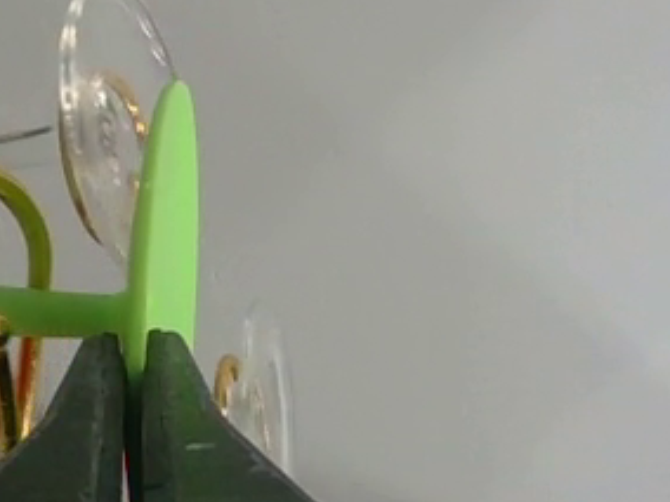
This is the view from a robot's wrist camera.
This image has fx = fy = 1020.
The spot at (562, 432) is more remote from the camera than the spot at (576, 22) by 24.8 centimeters.
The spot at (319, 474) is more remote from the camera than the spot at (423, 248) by 18.3 centimeters.
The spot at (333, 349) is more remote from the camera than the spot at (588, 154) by 12.9 centimeters.
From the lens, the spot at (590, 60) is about 57.3 centimeters away.
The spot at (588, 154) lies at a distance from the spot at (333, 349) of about 23.2 centimeters.
